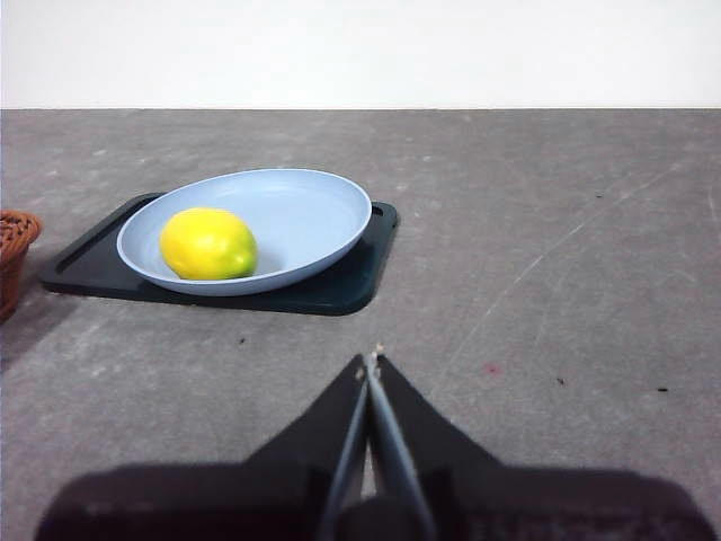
- How far away does the table near (562, 259) sit from the point where this was shot? Round it.
- Close to 0.39 m.
- Between point (434, 427) and the table near (562, 259), how far is it? Round it.
- I get 0.33 m.
- How far off is point (158, 267) from point (80, 104)? Round it.
- About 0.65 m, straight-line.
- Estimate how far from the lens point (697, 67) is. Round it.
- That's 0.67 m.
